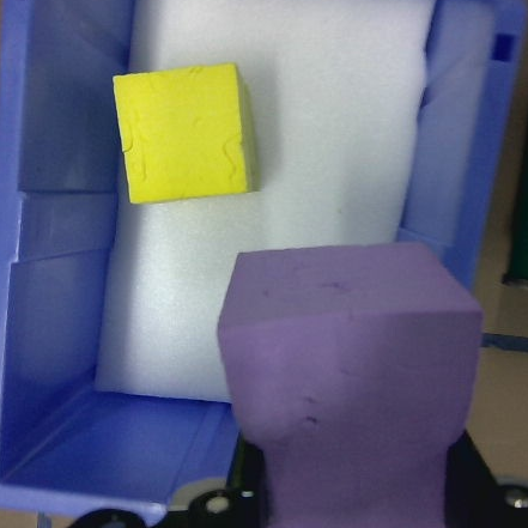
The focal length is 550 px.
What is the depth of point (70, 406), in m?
0.305
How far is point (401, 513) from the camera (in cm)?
13.6
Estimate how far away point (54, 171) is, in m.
0.250
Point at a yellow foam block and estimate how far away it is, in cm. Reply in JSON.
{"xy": [184, 117], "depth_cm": 26.3}
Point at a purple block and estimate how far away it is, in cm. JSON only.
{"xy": [349, 343], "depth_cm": 11.9}
